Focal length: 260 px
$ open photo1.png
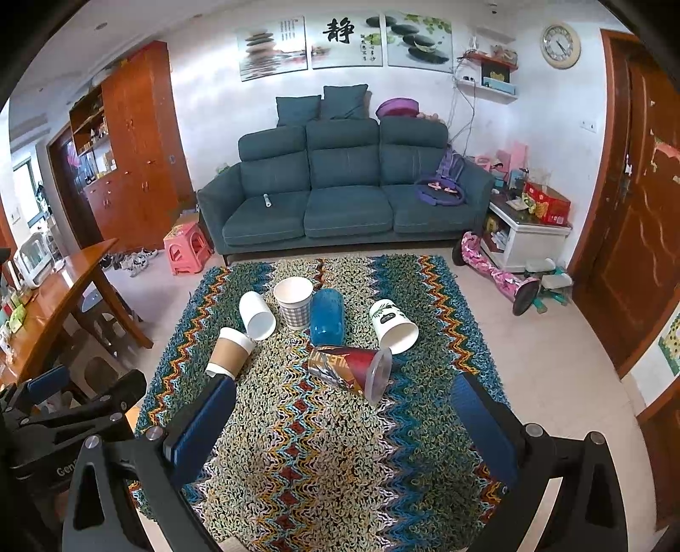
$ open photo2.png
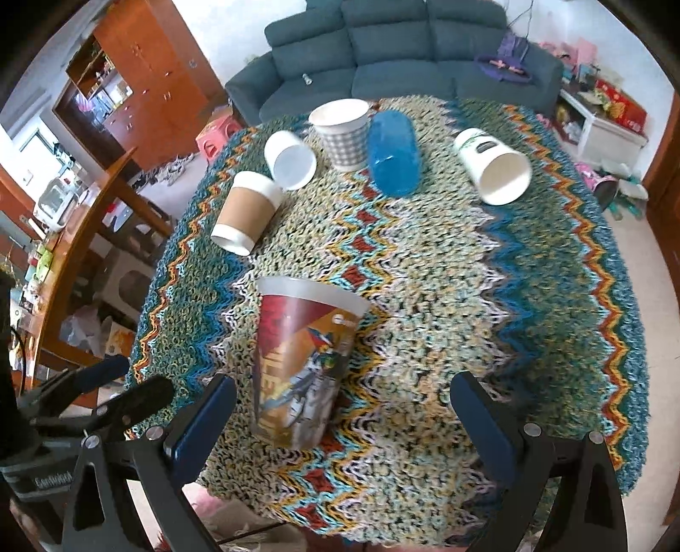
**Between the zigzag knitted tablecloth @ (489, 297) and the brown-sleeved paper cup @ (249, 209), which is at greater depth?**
The brown-sleeved paper cup.

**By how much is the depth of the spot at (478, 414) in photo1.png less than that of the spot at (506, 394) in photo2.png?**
0.083 m.

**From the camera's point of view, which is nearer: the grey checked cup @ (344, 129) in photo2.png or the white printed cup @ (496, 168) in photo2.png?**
The white printed cup.

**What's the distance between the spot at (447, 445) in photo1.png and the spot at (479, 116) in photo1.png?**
2.530 m.

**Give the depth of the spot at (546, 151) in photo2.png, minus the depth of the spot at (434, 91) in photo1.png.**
-1.439 m.

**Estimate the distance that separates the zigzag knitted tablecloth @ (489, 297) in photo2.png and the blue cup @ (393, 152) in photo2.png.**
0.168 m.

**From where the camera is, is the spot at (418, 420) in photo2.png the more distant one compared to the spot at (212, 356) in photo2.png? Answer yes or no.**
No.

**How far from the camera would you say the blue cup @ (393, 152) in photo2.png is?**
0.244 m.

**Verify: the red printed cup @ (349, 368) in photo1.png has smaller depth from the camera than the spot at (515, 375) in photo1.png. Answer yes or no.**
Yes.

